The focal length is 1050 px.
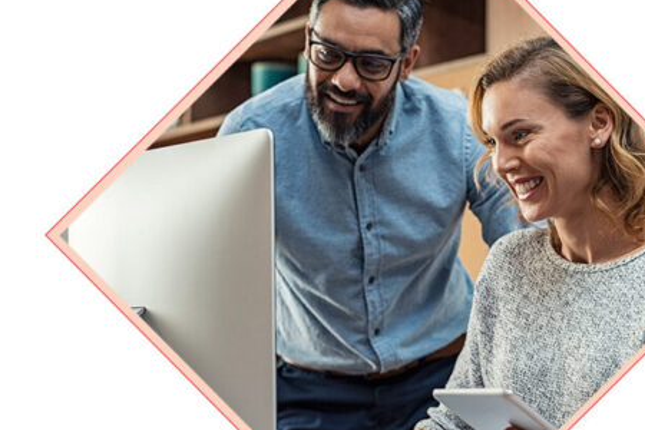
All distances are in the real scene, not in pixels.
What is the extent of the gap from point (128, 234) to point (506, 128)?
436 mm

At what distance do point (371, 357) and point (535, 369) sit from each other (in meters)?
0.32

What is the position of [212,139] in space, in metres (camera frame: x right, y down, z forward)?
(-0.10, -0.07, 1.01)

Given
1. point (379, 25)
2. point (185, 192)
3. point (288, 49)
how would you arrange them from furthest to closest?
point (288, 49), point (379, 25), point (185, 192)

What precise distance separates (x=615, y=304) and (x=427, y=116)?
0.44m

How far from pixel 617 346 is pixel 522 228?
0.24 meters

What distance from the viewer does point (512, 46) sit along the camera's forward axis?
3.98ft

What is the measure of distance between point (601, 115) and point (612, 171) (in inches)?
2.6

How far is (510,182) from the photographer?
3.96 ft

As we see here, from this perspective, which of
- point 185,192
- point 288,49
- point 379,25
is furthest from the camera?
point 288,49

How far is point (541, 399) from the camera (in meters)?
1.19

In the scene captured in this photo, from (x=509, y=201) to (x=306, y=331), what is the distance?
35 cm

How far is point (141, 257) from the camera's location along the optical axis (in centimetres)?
107

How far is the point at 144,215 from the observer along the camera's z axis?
3.52ft

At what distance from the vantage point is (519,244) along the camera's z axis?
1.29 m

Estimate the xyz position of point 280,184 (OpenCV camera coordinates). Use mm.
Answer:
(-58, -42, 1444)

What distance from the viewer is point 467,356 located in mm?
1290

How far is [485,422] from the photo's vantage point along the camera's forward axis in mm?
1101

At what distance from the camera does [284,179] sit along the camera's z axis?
4.74ft

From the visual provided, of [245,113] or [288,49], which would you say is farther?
[288,49]

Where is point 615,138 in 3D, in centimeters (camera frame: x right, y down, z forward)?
(33, -9, 117)

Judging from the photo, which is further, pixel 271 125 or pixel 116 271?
pixel 271 125

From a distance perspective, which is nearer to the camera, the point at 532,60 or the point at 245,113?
the point at 532,60
